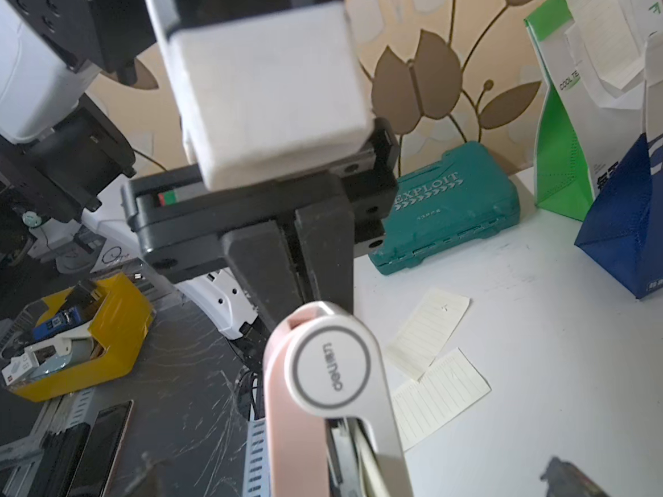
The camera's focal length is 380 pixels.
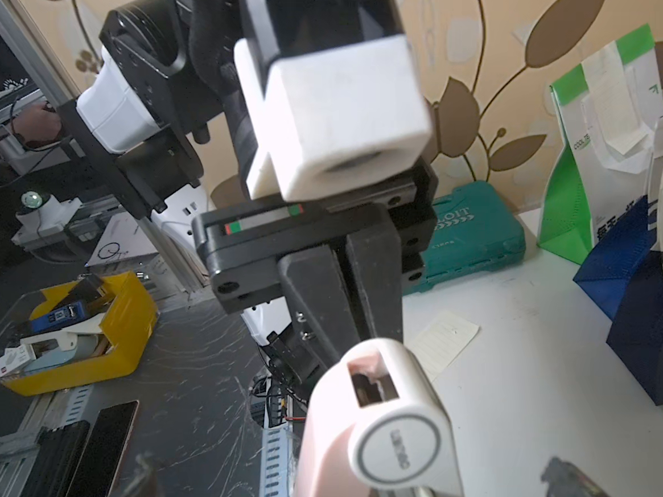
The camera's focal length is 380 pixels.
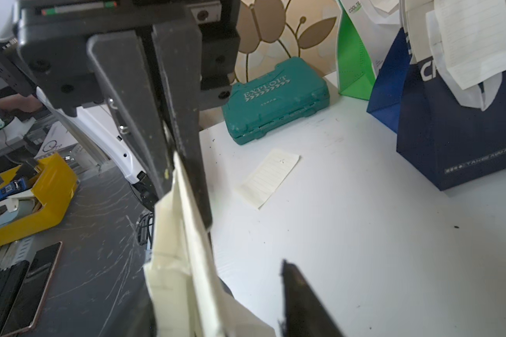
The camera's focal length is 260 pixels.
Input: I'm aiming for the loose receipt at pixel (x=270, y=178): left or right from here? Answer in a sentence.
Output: Relative to my fingers, the loose receipt at pixel (x=270, y=178) is on my right.
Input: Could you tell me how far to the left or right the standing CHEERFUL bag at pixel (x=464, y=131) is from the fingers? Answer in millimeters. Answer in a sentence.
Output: Taken left-right from the claw, the standing CHEERFUL bag at pixel (x=464, y=131) is located 327 millimeters right.
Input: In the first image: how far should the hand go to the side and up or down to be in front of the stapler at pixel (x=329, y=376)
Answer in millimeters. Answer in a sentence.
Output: For a straight-on approach to the stapler at pixel (x=329, y=376), shift the end effector 6 millimeters left and 10 millimeters up.
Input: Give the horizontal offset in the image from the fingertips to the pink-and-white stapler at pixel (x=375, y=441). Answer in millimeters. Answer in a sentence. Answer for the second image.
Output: Lining my fingers up with the pink-and-white stapler at pixel (x=375, y=441) takes a sideways move of 6 millimeters right.
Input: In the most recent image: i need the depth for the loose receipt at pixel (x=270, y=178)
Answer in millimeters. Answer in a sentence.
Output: Looking through the camera, the loose receipt at pixel (x=270, y=178) is about 522 millimeters away.
